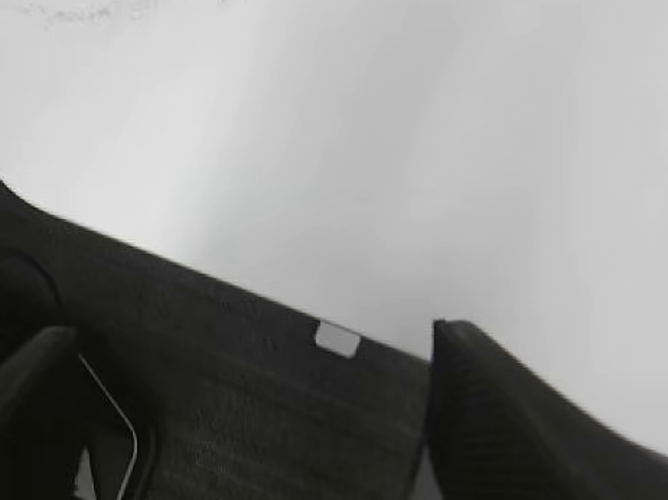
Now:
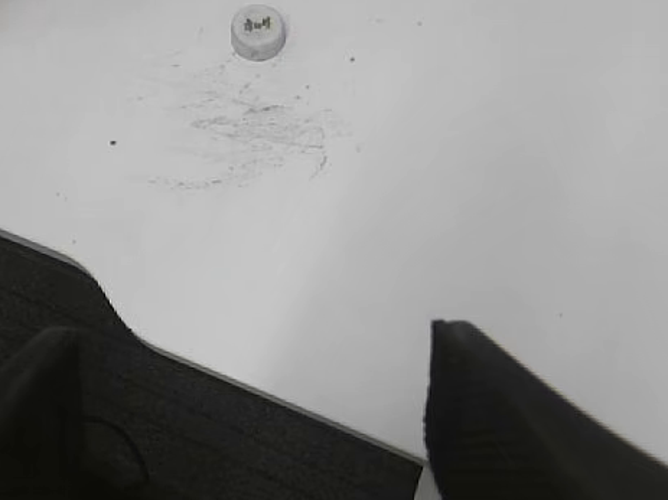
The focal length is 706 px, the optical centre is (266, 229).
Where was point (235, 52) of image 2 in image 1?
out of view
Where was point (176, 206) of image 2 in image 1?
[56, 42]
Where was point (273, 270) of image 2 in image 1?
[172, 119]
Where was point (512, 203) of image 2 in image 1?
[440, 43]
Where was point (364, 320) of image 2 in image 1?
[273, 176]
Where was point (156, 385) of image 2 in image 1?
hidden
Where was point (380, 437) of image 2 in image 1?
[286, 299]
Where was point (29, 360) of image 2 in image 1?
on the gripper
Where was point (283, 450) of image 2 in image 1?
hidden
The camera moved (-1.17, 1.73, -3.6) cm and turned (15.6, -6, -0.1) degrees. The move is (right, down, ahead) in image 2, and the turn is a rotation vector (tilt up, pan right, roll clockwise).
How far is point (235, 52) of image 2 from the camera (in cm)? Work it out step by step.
Match in image 1: out of view, so can't triangulate
Estimated depth ≈ 40.1 cm
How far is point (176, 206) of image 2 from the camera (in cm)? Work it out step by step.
Match in image 1: (56, 42)
Lens distortion: small
Corrected for the turn = (56, 42) rotated by (-15.6, 6, 0.1) degrees = (140, 240)
Shift in x = 140 − 176 = -36 px
Pixels from centre = 140 − 266 = -126 px
Depth = (focal length × move right − pixels from centre × move ahead) / shift = (706 × (-1.17) − (-126) × (-3.6)) / (-36) = (-826.02 − 453.6) / (-36) = -1279.62 / (-36) = 35.5 cm
